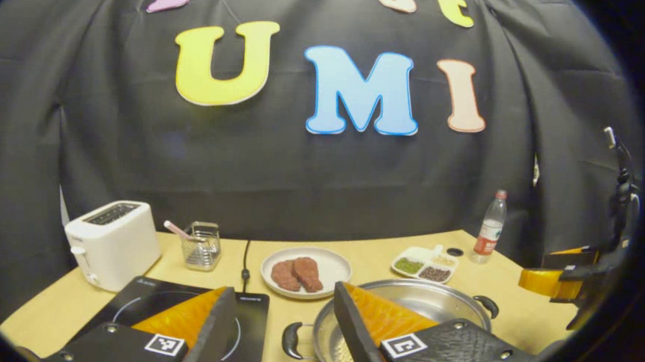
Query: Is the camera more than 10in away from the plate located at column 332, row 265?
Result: Yes
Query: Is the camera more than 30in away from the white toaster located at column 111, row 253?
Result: No
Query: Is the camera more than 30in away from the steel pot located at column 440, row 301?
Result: No
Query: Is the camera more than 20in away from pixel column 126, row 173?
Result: Yes
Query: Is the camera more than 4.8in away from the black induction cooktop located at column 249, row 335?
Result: Yes
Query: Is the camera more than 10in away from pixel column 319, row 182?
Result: Yes
